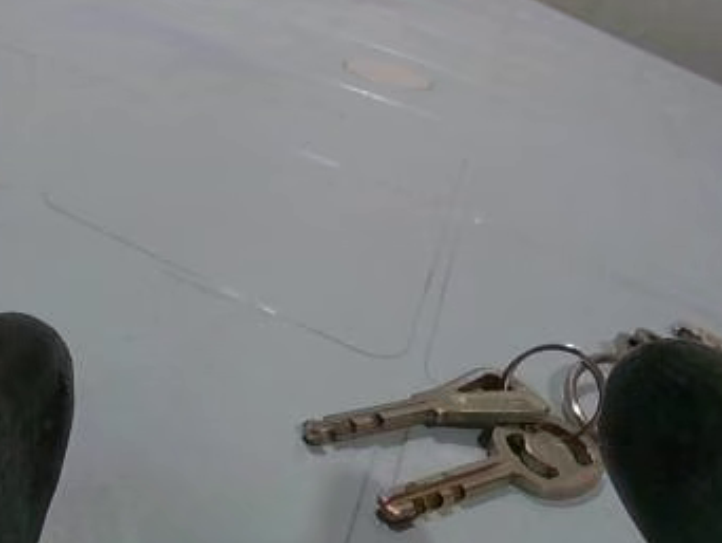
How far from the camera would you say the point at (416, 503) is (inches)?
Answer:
6.1in
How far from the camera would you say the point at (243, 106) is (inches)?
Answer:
13.7in
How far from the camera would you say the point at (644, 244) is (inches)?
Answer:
12.5in
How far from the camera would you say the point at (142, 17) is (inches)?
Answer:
17.4in
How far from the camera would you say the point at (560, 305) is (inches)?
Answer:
9.8in
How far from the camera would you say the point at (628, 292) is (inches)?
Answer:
10.8in
